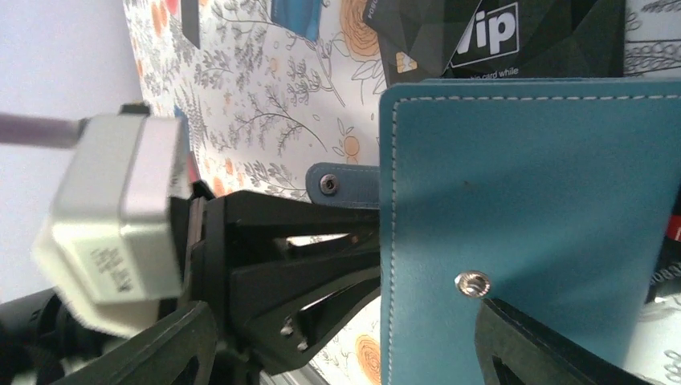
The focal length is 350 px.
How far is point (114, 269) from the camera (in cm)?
8.3
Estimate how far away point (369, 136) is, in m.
0.18
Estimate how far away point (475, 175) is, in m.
0.09
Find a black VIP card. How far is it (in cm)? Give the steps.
Position in the image: (531, 38)
Edge pixels: (461, 39), (623, 39)
Apparent span = 623 - 461 = 162 px
Physical span ≈ 4.8 cm
Distance from the camera = focal length · physical span / apparent span = 350 · 4.8 / 162 = 10.4 cm
